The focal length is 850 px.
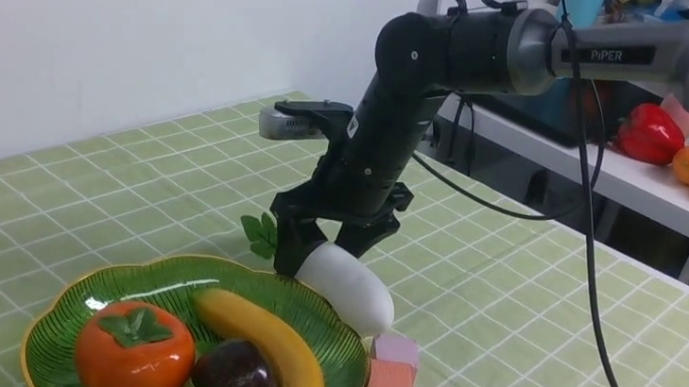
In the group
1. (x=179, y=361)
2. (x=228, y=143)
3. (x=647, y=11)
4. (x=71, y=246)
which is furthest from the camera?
(x=647, y=11)

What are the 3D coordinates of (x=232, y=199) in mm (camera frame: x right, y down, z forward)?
(-116, 7, 891)

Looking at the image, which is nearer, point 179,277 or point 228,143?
point 179,277

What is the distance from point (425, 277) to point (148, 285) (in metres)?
0.283

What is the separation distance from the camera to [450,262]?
0.866 m

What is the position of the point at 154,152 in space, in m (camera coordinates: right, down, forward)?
(-0.211, -0.045, 0.952)

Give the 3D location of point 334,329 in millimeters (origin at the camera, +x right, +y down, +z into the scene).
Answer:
(-8, 107, 659)

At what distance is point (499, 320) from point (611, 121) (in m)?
0.606

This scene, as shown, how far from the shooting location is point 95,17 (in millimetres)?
873

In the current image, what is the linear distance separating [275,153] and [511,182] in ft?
1.412

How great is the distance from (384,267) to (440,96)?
24.7 centimetres

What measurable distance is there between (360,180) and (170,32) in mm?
378

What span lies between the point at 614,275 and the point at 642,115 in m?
0.377

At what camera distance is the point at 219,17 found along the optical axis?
997mm

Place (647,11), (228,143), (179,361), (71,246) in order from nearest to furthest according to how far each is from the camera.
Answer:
(179,361) < (71,246) < (228,143) < (647,11)

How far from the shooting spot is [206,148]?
3.236 feet

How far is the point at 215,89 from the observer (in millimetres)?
1049

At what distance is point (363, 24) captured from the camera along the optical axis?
1203 millimetres

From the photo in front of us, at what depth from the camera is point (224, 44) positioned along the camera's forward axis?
102.4cm

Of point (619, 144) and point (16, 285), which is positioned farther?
point (619, 144)

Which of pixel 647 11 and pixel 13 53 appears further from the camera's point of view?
pixel 647 11

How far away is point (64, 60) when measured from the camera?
2.853 ft

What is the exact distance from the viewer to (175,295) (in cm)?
67.2
